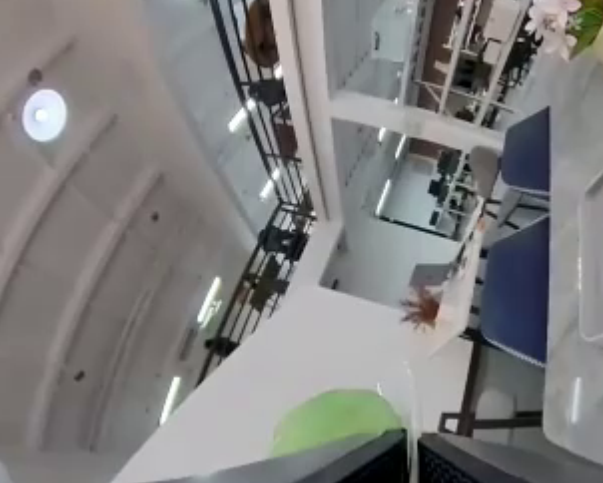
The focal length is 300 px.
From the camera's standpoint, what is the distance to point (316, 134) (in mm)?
3818

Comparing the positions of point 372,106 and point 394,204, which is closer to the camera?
point 372,106

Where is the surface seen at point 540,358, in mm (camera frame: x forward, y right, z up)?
(411, 436, -215)

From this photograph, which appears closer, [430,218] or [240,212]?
[430,218]

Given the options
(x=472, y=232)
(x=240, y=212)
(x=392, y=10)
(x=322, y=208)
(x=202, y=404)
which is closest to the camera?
(x=472, y=232)

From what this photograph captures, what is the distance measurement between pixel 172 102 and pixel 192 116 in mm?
410

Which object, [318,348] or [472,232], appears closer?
[472,232]

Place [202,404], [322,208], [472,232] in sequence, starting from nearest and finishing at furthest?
[472,232]
[202,404]
[322,208]

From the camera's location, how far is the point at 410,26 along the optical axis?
226.8 cm

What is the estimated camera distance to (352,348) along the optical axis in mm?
2828

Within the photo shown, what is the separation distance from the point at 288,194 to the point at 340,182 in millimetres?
1413

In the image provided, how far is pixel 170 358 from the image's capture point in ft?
22.176

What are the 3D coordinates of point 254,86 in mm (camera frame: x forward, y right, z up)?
(3979, -688, 2007)

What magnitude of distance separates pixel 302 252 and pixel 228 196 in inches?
77.25

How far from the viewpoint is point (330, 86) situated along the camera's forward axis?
10.511 ft

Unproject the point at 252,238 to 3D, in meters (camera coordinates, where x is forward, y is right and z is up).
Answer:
(7.505, -1.165, 0.077)

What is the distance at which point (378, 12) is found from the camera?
2305mm

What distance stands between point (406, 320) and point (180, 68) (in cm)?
494.2

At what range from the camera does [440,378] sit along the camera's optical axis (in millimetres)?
2461

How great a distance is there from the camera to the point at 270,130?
459.9 centimetres

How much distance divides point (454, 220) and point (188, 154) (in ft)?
16.277

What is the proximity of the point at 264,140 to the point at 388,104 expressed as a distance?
89.06 inches

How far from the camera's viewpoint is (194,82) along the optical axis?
4853 mm
